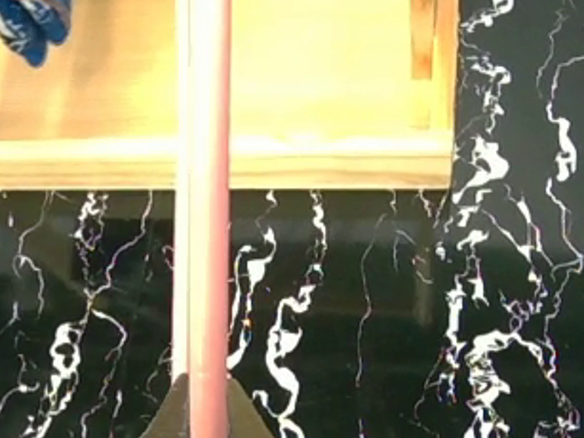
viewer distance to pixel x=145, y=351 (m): 0.54
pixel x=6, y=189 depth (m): 0.63
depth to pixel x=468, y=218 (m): 0.55
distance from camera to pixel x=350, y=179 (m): 0.56
